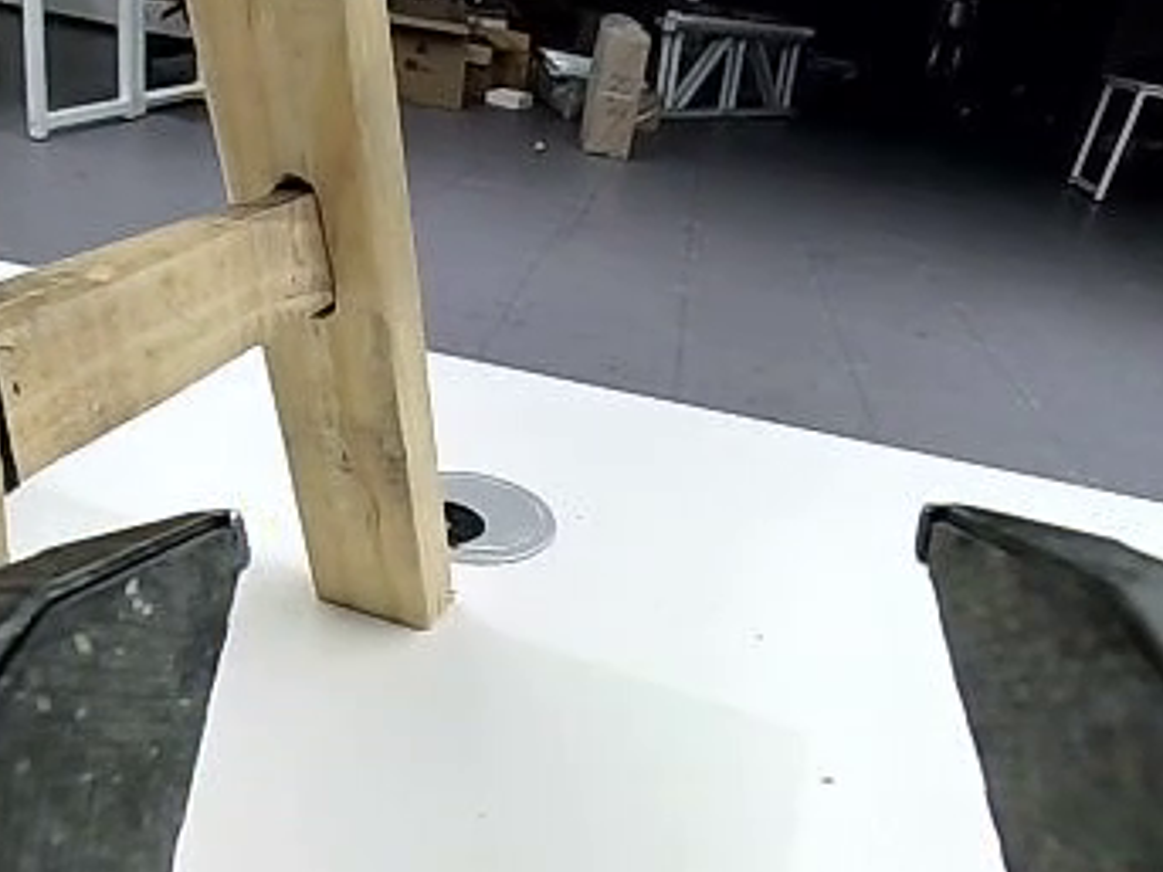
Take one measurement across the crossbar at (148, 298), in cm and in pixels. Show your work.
True size ≈ 2.8 cm
Endpoints: (130, 240), (178, 392)
Size in pixels = √((178 - 130)² + (392 - 240)²) = 159 px
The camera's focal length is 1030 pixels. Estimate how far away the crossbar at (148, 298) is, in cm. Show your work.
Distance from the camera = focal length · true size / size in pixels = 1030 · 2.8 / 159 = 18.1 cm
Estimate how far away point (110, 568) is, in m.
0.080
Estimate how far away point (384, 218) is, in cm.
23.0
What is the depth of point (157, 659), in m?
0.083
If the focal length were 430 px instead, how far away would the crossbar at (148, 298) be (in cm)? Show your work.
Distance from the camera = focal length · true size / size in pixels = 430 · 2.8 / 159 = 7.6 cm
